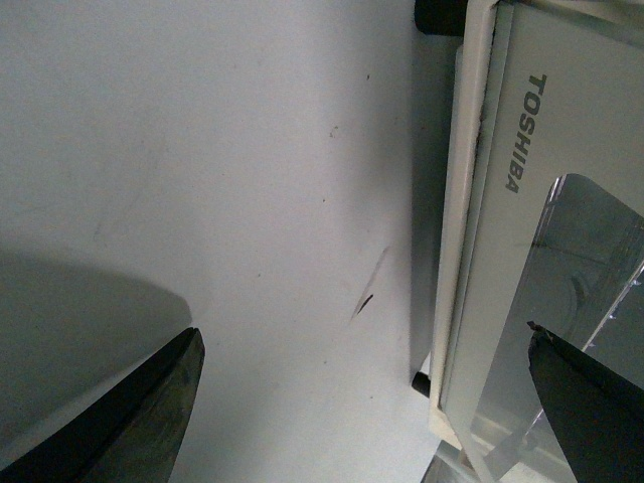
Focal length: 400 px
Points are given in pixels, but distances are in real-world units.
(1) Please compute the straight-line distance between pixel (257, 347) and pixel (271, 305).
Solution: about 0.015 m
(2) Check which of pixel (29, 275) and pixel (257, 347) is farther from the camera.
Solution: pixel (257, 347)
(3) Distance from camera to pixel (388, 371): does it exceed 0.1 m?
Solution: yes
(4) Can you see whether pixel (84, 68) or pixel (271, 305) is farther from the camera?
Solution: pixel (271, 305)
